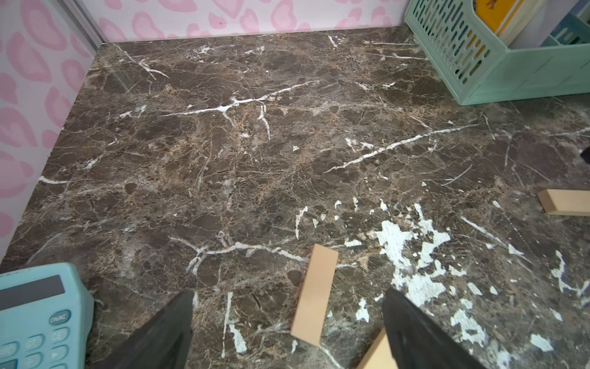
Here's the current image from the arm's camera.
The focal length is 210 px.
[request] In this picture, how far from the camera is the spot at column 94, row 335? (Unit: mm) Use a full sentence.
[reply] The depth of the spot at column 94, row 335 is 211 mm.
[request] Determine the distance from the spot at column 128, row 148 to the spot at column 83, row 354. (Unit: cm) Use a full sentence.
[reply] Measured point to point, the spot at column 128, row 148 and the spot at column 83, row 354 are 23.5 cm apart.
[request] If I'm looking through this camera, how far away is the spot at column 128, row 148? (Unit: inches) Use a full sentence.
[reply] Relative to the camera, the spot at column 128, row 148 sits at a depth of 12.2 in.
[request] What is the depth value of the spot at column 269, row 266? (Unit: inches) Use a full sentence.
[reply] The distance from the camera to the spot at column 269, row 266 is 9.5 in.
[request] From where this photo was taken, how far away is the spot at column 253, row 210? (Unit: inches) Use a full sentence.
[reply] From where the picture was taken, the spot at column 253, row 210 is about 10.6 in away.
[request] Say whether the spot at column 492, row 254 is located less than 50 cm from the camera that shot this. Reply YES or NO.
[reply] YES
